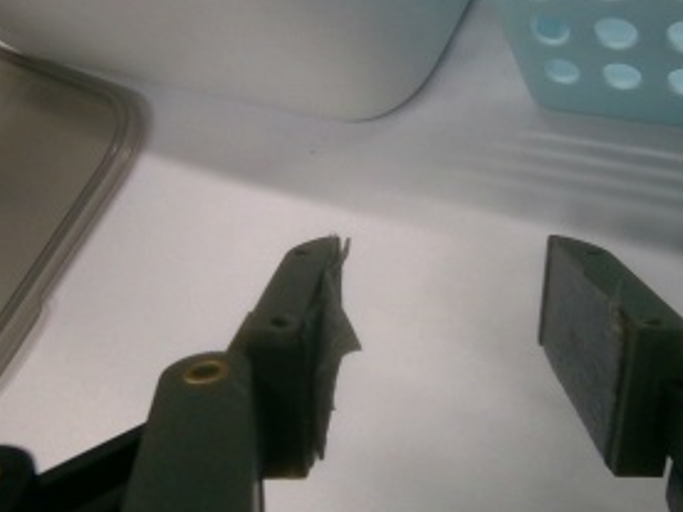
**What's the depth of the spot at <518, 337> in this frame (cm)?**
The camera is 13.4 cm from the spot at <518, 337>.

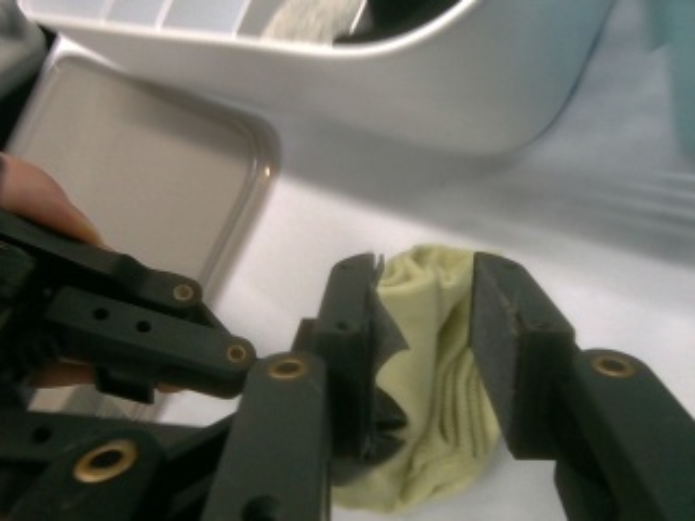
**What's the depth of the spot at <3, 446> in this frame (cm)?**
The camera is 9.9 cm from the spot at <3, 446>.

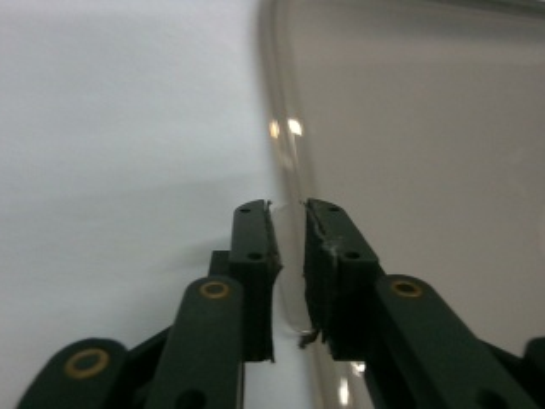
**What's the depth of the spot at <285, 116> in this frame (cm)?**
The camera is 12.6 cm from the spot at <285, 116>.

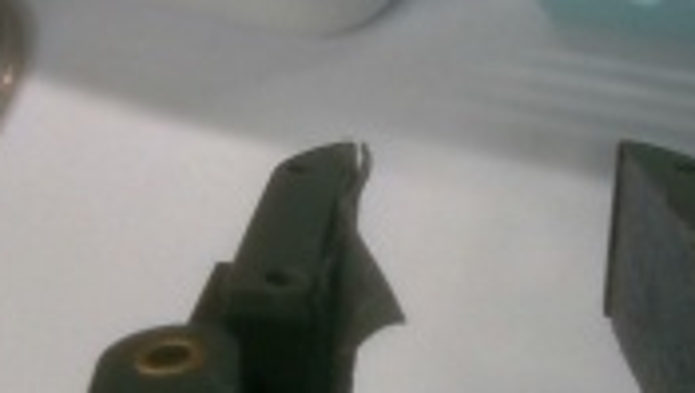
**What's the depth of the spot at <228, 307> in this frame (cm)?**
The camera is 7.4 cm from the spot at <228, 307>.

